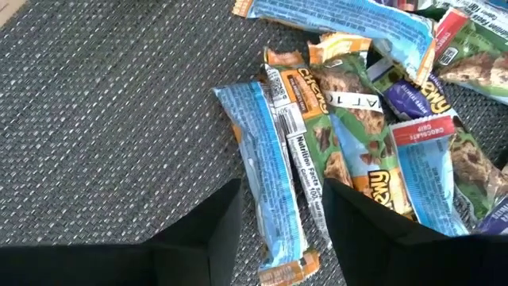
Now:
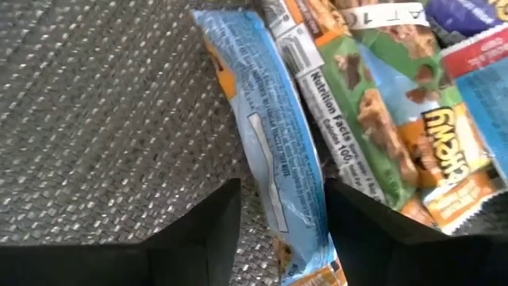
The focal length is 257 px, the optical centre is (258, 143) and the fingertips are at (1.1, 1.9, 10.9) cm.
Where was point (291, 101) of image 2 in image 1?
[276, 153]
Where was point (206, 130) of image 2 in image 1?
[217, 163]
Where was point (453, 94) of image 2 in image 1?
[391, 161]
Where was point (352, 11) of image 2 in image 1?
[330, 93]
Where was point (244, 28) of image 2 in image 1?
[246, 100]
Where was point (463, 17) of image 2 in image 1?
[409, 104]
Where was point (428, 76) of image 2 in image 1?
[375, 147]
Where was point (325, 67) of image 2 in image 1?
[307, 134]
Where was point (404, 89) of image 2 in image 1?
[359, 152]
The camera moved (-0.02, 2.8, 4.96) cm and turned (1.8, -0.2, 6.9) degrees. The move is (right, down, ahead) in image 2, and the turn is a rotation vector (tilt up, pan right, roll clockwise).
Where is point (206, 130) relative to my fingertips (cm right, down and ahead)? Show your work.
Match in image 1: (217, 163)
Lens distortion: small
Without the rotation = (217, 163) rotated by (-1.8, 0.2, -6.9) degrees = (221, 176)
Disparity in y = 176 - 130 = 46 px
Pixels from centre = 176 - 143 = 33 px
Depth = (focal length * move down - pixels from centre * move ahead) / disparity = (257 * 2.8 - 33 * 4.96) / 46 = (719.6 - 163.68) / 46 = 555.92 / 46 = 12.1 cm
Right of the camera = (x - centre x) * depth / focal length = (206 - 258) * 12.1 / 257 = -2.4 cm
Down from the camera = (y - centre y) * depth / focal length = (130 - 143) * 12.1 / 257 = -0.6 cm
From the fingertips = (right, down, depth) - fingertips = (-2.4, -0.6, 12.1) - (1.1, 1.9, 10.9) = (-3.5, -2.5, 1.2) cm
Between the fingers? no
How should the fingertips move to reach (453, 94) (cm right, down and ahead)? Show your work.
Match in image 1: (391, 161)
Lens distortion: small
Without the rotation = (391, 161) rotated by (-1.8, 0.2, -6.9) degrees = (394, 153)
Disparity in x = 394 - 453 = -59 px
Pixels from centre = 394 - 258 = 136 px
Depth = (focal length * move right - pixels from centre * move ahead) / disparity = (257 * (-0.02) - 136 * 4.96) / (-59) = (-5.14 - 674.56) / (-59) = -679.7 / (-59) = 11.5 cm
Right of the camera = (x - centre x) * depth / focal length = (453 - 258) * 11.5 / 257 = 8.7 cm
Down from the camera = (y - centre y) * depth / focal length = (94 - 143) * 11.5 / 257 = -2.2 cm
From the fingertips = (right, down, depth) - fingertips = (8.7, -2.2, 11.5) - (1.1, 1.9, 10.9) = (7.6, -4.1, 0.6) cm
Between the fingers? no
